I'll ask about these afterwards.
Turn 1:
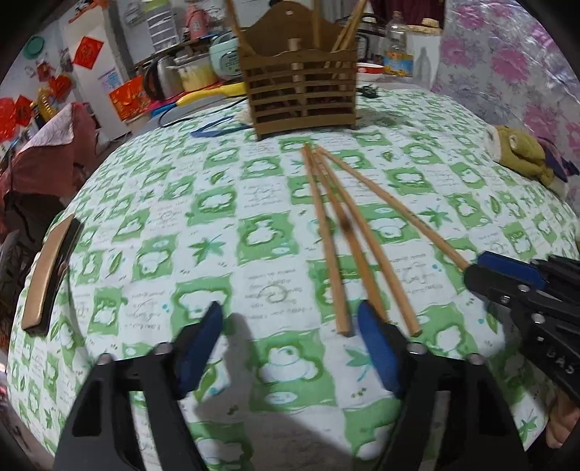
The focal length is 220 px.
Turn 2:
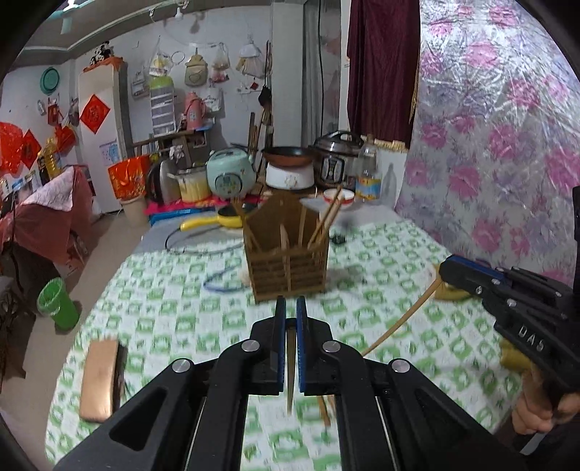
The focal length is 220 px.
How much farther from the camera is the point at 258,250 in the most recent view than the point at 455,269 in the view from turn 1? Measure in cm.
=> 26.0 centimeters
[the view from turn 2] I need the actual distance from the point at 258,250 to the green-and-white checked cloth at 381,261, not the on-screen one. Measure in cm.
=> 31.5 centimeters
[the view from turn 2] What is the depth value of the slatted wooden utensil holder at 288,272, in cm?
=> 40.2 centimeters
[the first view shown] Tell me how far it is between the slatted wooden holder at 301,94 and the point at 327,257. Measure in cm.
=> 21.5 centimeters
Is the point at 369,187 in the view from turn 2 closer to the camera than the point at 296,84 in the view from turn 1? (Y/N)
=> N
